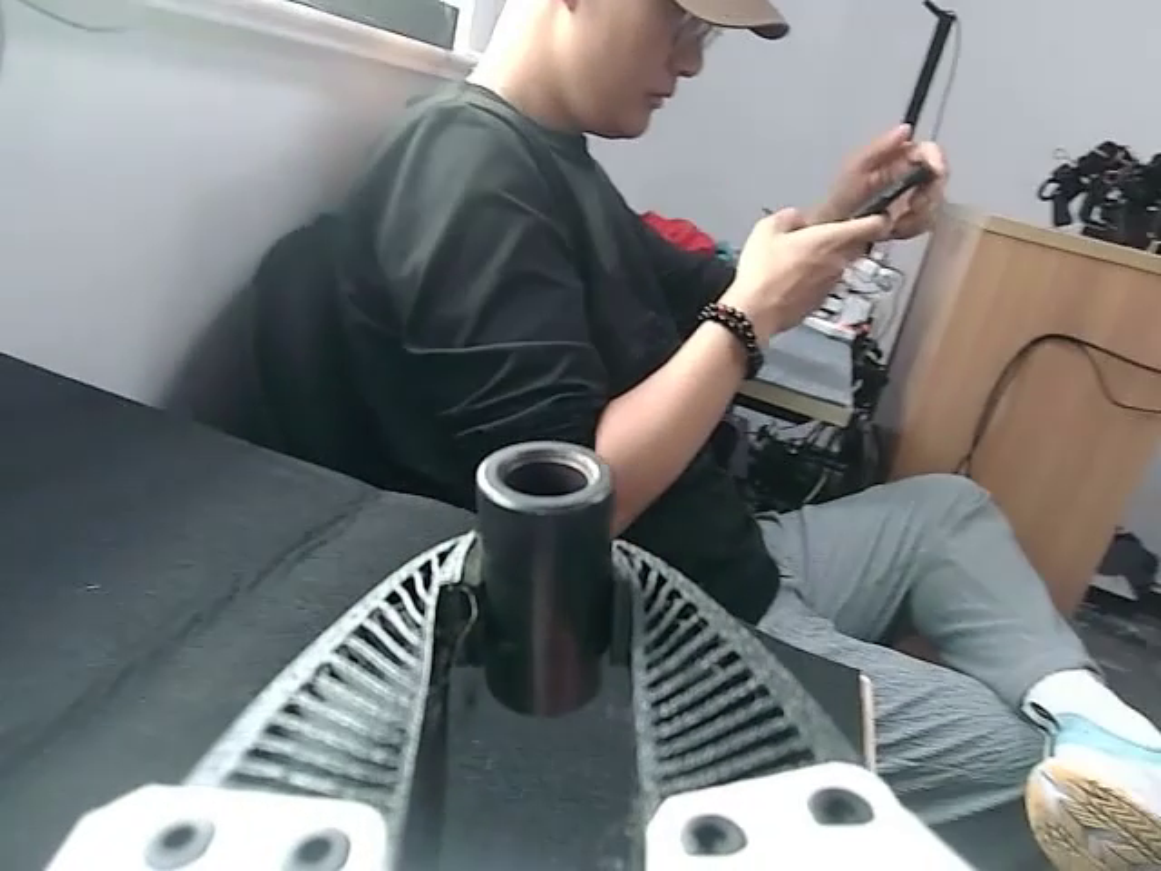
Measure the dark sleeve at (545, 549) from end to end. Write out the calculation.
True size: about 4.2 cm
Edges: (545, 441), (545, 715)
Apparent size = 715 - 441 = 274 px
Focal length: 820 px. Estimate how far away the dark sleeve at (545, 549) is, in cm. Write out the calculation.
Depth = focal length * true size / apparent size = 820 * 4.2 / 274 = 12.6 cm
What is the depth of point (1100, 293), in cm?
113.7
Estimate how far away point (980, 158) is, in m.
1.91
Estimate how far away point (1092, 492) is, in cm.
121.2
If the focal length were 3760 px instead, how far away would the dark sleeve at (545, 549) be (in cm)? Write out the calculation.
Depth = focal length * true size / apparent size = 3760 * 4.2 / 274 = 57.6 cm
